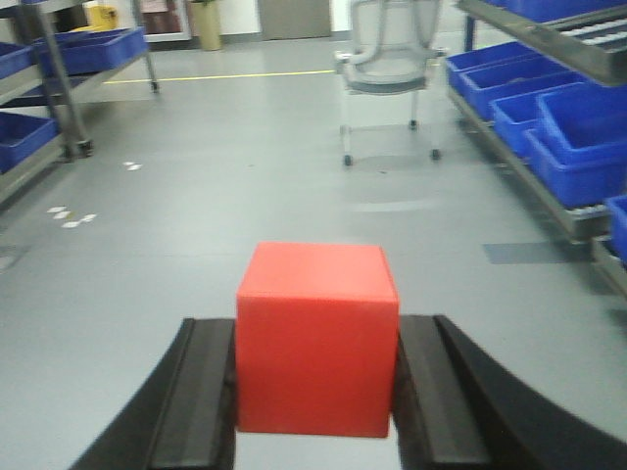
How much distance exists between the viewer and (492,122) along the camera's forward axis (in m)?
2.331

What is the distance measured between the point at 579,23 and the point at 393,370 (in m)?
1.966

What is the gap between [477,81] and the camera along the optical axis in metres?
2.611

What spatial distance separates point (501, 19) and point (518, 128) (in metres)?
0.544

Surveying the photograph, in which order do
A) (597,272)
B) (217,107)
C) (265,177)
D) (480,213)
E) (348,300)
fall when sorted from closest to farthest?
(348,300), (597,272), (480,213), (265,177), (217,107)

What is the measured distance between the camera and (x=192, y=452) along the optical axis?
7.9cm

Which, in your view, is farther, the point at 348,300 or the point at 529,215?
the point at 529,215

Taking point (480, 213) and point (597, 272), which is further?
point (480, 213)

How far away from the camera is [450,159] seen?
2538 millimetres

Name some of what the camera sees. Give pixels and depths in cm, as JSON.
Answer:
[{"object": "red block", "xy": [315, 343], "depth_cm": 10.6}]

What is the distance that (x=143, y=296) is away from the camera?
1.725 metres

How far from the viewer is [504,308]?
153.8cm

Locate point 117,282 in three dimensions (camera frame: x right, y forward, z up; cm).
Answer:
(-72.2, 181.1, -24.5)

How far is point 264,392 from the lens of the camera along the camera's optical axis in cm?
11.1

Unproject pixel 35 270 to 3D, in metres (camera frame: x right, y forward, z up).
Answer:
(-1.079, 1.913, -0.211)

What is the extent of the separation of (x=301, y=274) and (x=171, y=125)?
340.4 cm

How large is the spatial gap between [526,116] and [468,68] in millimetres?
627

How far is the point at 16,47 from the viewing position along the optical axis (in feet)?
8.247
